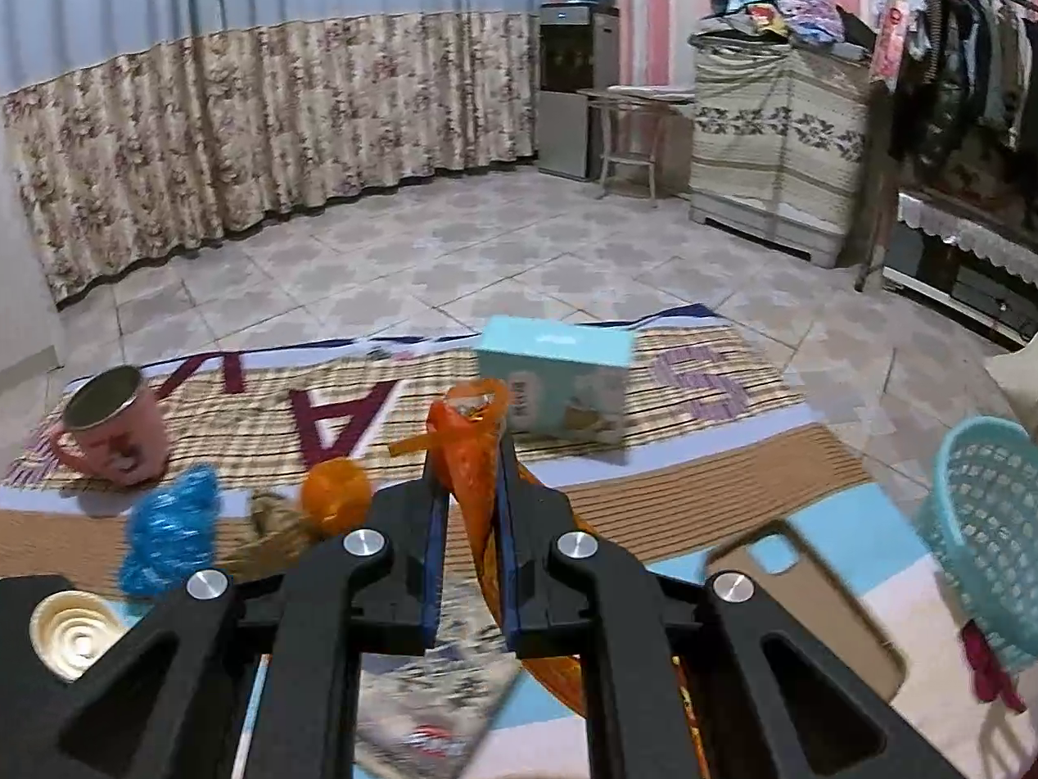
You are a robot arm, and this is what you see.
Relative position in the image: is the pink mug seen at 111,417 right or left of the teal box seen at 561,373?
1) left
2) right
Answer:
1) left
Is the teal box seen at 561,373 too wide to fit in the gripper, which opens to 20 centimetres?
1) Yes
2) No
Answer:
2) No
